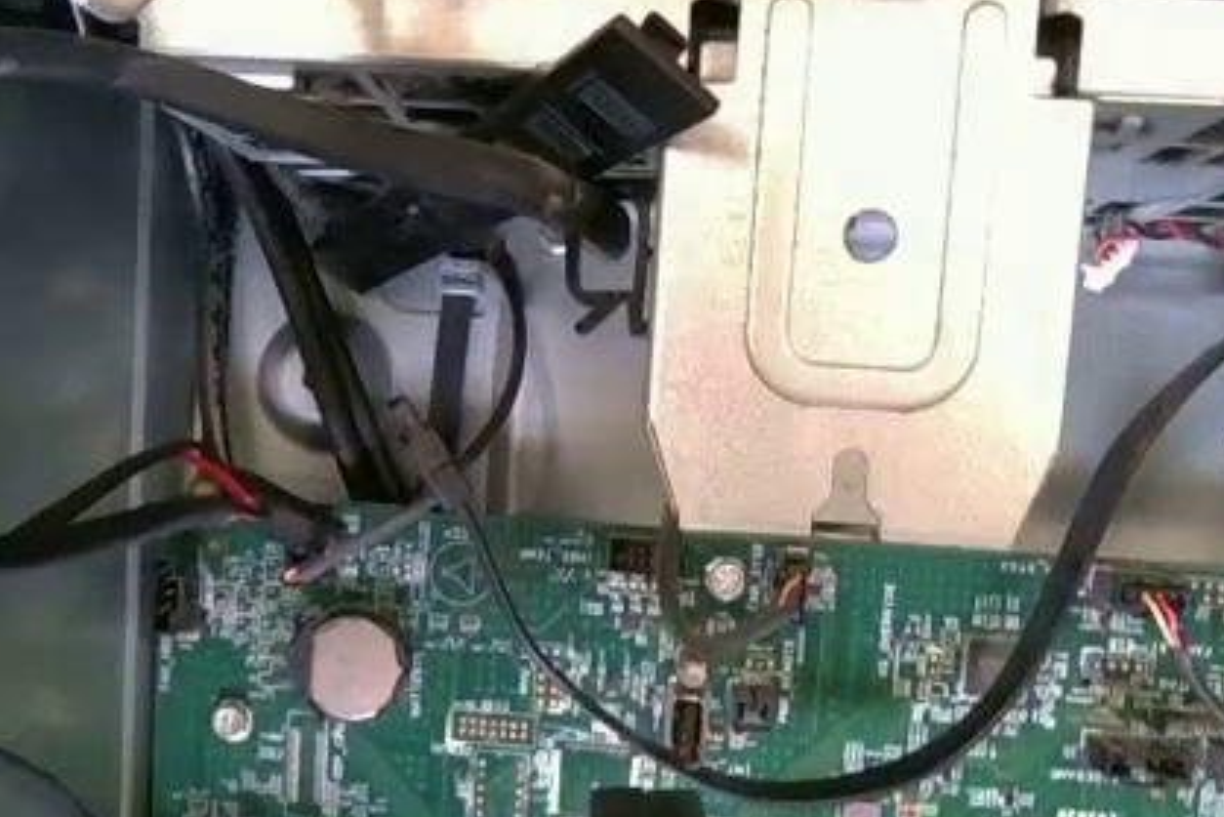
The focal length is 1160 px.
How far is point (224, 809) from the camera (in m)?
0.233
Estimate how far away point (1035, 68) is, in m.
0.132
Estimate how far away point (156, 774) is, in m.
0.233
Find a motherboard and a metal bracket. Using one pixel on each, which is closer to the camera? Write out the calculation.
Motherboard: at (367, 748), depth ~ 23.0 cm
Metal bracket: at (868, 232), depth ~ 13.5 cm
Compare the depths: 13.5 < 23.0
Answer: metal bracket
